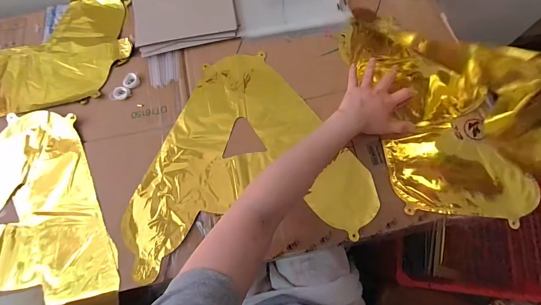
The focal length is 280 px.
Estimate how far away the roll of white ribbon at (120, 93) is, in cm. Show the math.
Edges: (112, 93), (130, 93)
Physical span: about 3.4 cm
Span in the image = 130 - 112 = 18 px
Depth = focal length * physical span / span in the image = 280 * 3.4 / 18 = 52.9 cm
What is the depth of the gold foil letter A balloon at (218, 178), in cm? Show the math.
Edges: (121, 227), (371, 175)
Physical span: about 42.7 cm
Span in the image = sqrt((371 - 121)^2 + (227 - 175)^2) = 255 px
Depth = focal length * physical span / span in the image = 280 * 42.7 / 255 = 46.9 cm
